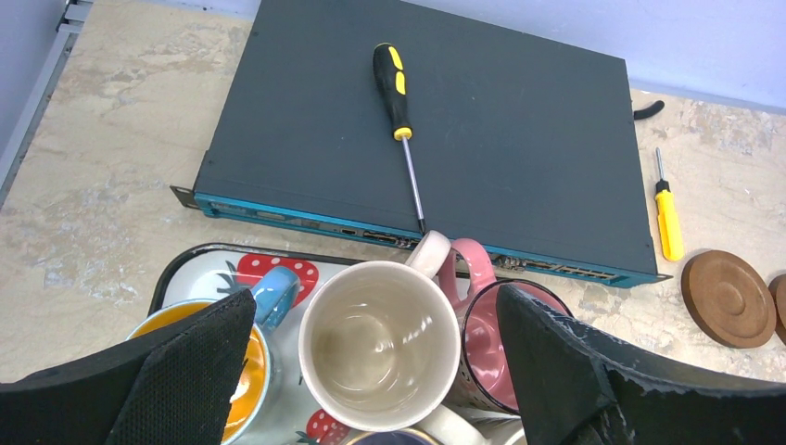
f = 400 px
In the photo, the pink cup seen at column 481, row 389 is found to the right of the gripper.
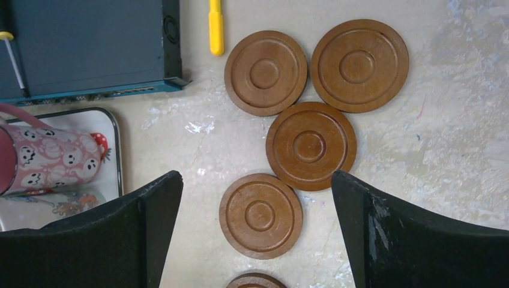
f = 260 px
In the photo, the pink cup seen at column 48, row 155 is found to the left of the gripper.
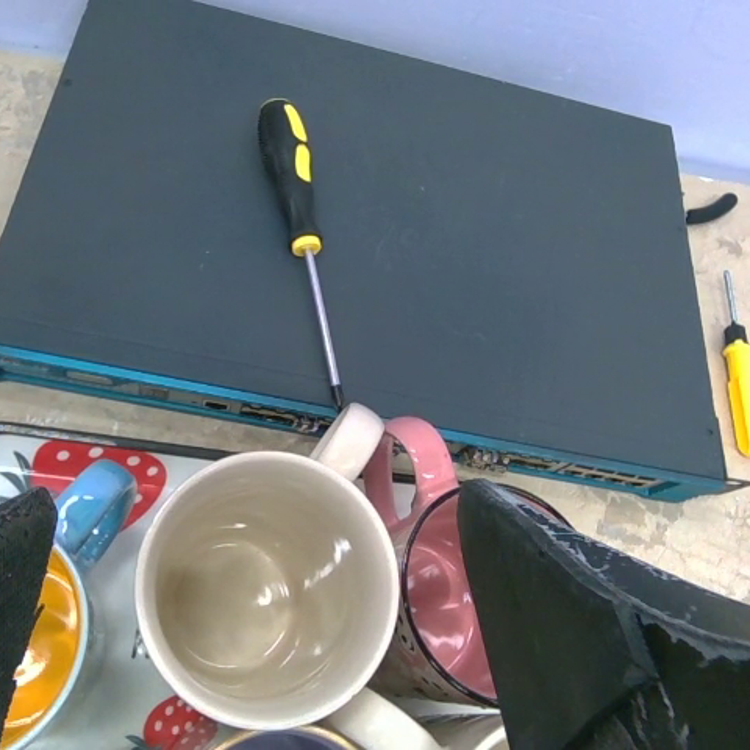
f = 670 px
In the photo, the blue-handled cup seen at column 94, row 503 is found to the left of the gripper.
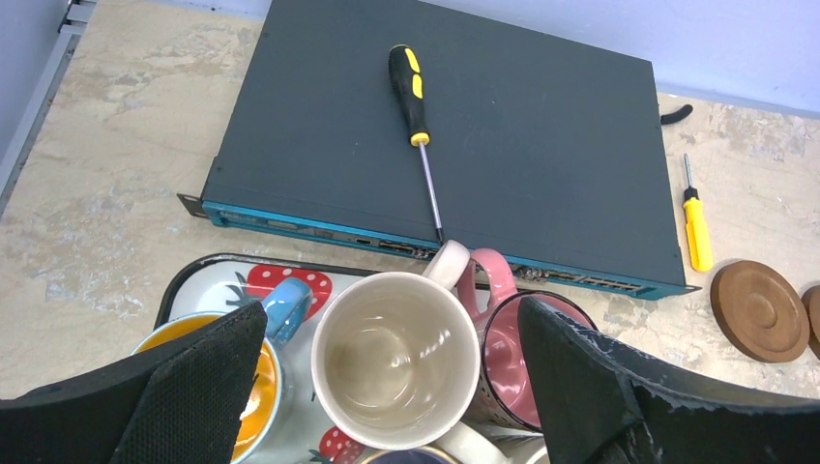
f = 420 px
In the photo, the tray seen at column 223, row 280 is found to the left of the gripper.
